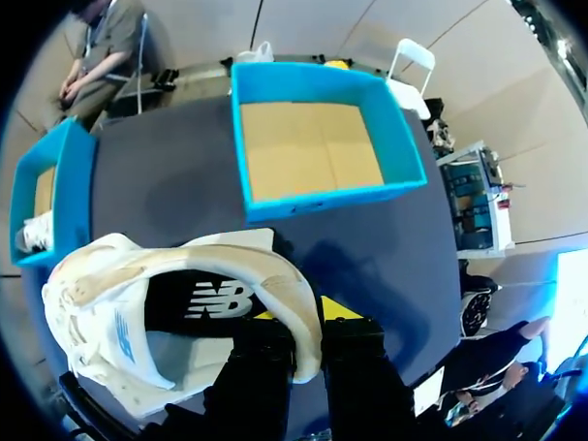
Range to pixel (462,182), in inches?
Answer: 44.1 in.
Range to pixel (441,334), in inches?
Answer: 19.8 in.
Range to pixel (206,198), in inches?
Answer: 15.4 in.
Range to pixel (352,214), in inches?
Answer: 18.4 in.
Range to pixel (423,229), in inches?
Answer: 20.8 in.
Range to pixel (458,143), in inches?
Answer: 66.0 in.
